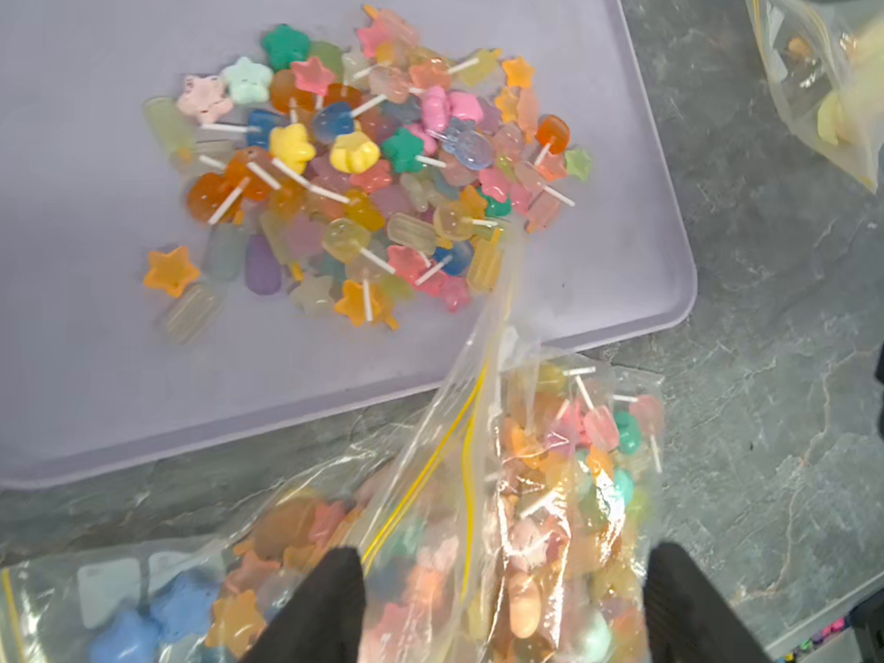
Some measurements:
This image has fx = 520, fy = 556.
**Question:** In this picture, the ziploc bag @ (845, 55) is left of the gripper or right?
**Answer:** right

**Question:** Vertical offset of the ziploc bag @ (845, 55) w.r.t. gripper axis, end-effector frame.
**Answer:** 56 mm up

**Question:** How much more must the gripper move forward for its fingers to be level with the ziploc bag @ (845, 55)?
**Answer:** ~341 mm

